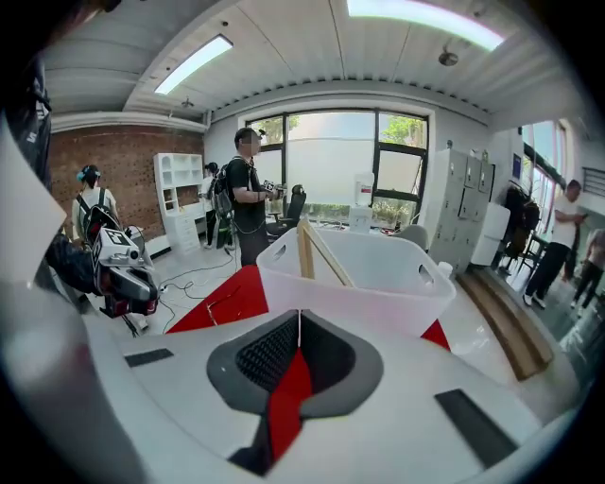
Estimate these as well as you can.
what is distance of the point at (266, 124) to the camera
Answer: 2.57 metres.
Is the point at (265, 157) more in the foreground than the point at (425, 222)? True or false?
Answer: False.
The point at (320, 207) from the point at (425, 222), distance?
Answer: 1.98 metres.
Could you check which is nearer to the camera, the point at (385, 218) or the point at (343, 250)?
Answer: The point at (343, 250).
